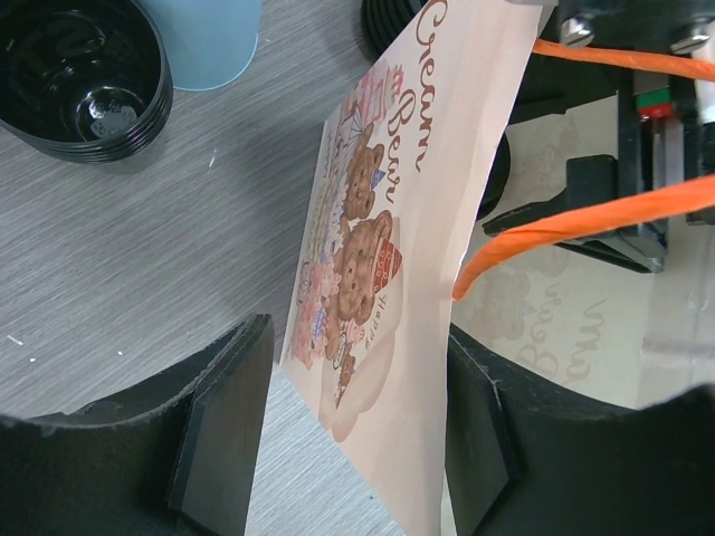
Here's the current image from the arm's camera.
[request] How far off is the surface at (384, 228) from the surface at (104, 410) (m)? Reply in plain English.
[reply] The Euclidean distance from the surface at (104, 410) to the surface at (384, 228) measures 0.13 meters.
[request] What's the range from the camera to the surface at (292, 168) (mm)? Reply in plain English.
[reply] The estimated depth of the surface at (292, 168) from the camera is 365 millimeters.
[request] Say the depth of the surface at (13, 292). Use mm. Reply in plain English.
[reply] Seen from the camera, the surface at (13, 292) lies at a depth of 304 millimeters.
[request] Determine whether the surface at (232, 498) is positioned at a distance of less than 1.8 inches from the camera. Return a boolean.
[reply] False
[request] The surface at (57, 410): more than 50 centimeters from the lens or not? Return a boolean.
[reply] False
